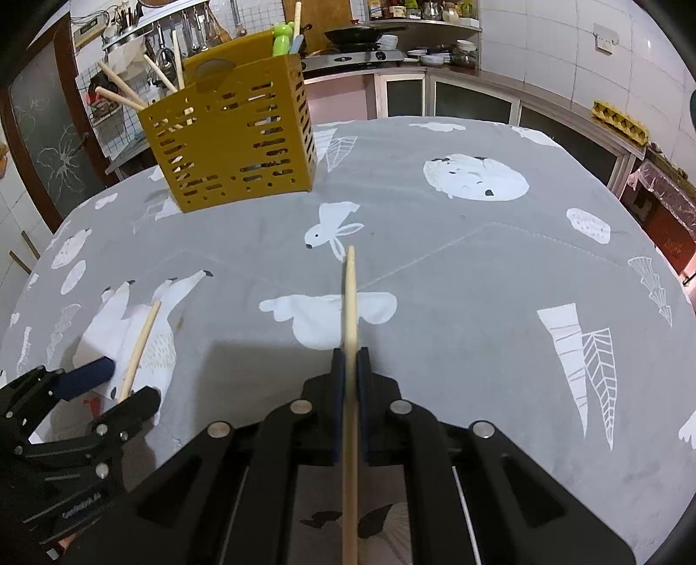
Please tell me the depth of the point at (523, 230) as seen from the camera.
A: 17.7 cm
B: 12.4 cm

A

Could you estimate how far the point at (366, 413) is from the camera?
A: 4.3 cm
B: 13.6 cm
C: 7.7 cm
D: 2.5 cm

C

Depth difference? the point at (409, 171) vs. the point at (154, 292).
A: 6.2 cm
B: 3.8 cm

A

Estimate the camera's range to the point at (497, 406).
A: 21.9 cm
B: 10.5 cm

B

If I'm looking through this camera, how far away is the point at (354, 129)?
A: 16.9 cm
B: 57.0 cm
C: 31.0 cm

C

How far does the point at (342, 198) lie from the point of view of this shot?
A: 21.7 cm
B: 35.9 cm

A

